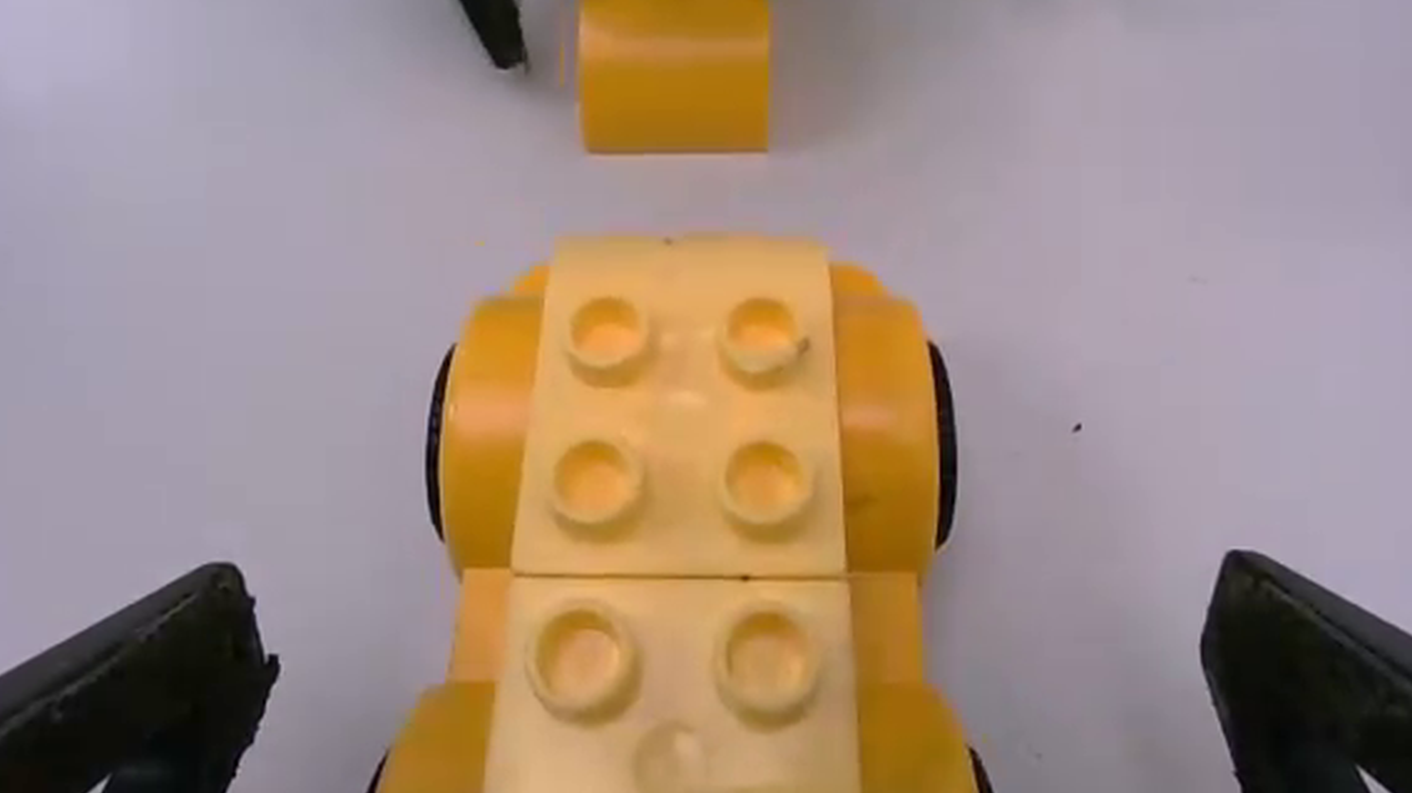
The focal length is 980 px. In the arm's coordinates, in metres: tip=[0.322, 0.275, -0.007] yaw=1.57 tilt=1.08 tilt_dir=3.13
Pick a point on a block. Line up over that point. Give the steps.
Block: pixel (677, 73)
Where the gripper would land: (733, 614)
Gap right in the picture ≈ -0.008 m
Gap up in the picture ≈ 0.090 m
Picture right, in the arm's axes = (cos(yaw), sin(yaw)) = (cos(1.57), sin(1.57)) = (0.001, 1.000)
Picture up, in the arm's axes = (-sin(yaw), cos(yaw)) = (-1.000, 0.001)
Move = gap right × picture right + gap up × picture up = -0.008 × (0.001, 1.000) + 0.090 × (-1.000, 0.001) = (-0.090, -0.008) m
Goal = tip + move = (0.322, 0.275) + (-0.090, -0.008) = (0.232, 0.267) m
Distance to move = √((-0.090)² + (-0.008)²) = 0.090 m
Lined up already (within 0.02 m)? 0.090 ≥ 0.02, so no
